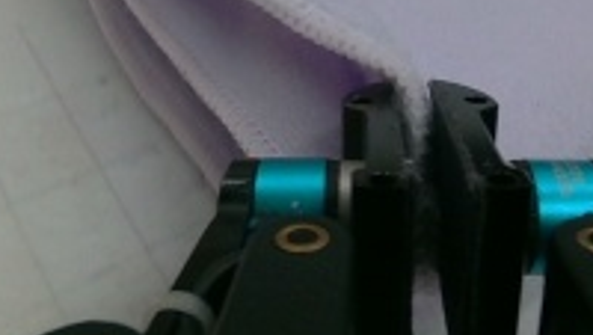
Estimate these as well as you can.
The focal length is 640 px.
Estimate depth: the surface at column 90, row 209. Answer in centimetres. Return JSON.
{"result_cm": 14.5}
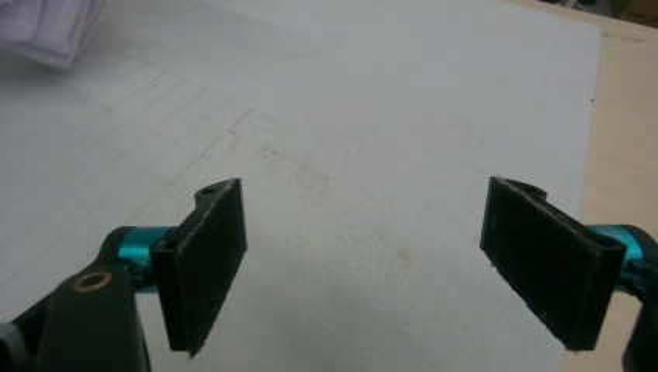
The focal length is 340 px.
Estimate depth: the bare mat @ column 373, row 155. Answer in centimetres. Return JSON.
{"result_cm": 19.6}
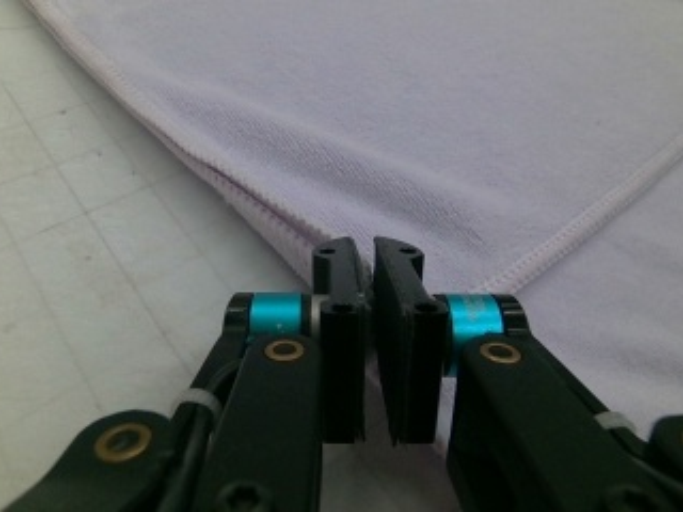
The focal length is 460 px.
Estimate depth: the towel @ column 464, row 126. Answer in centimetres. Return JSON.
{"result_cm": 17.9}
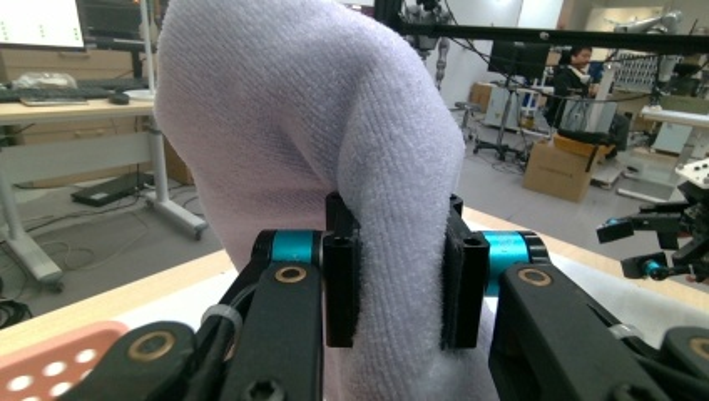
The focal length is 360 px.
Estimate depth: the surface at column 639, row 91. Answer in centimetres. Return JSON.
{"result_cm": 354.4}
